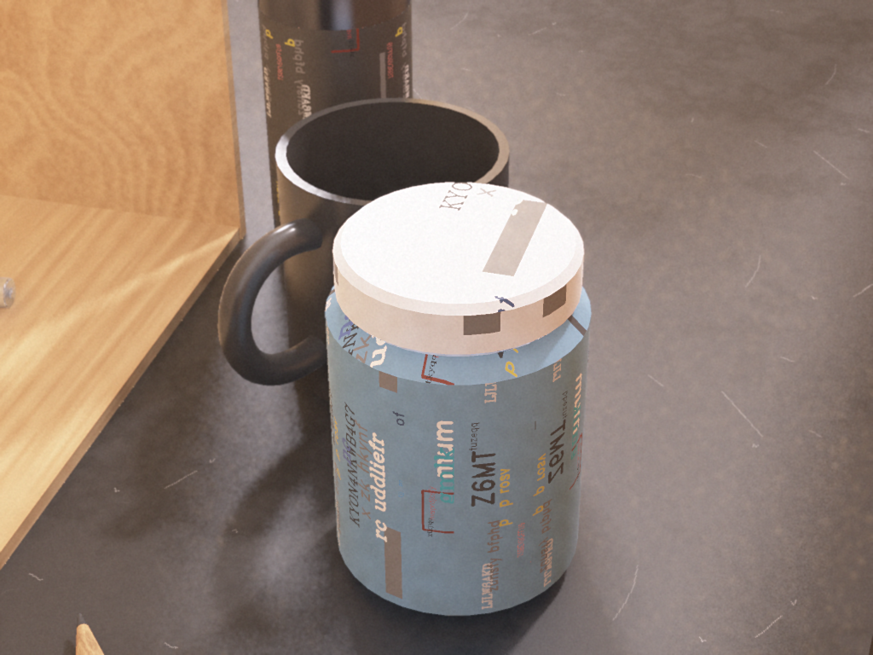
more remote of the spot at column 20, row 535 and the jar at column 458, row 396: spot at column 20, row 535
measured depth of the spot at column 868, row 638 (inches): 16
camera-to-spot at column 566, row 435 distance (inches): 16
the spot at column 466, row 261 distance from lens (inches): 15
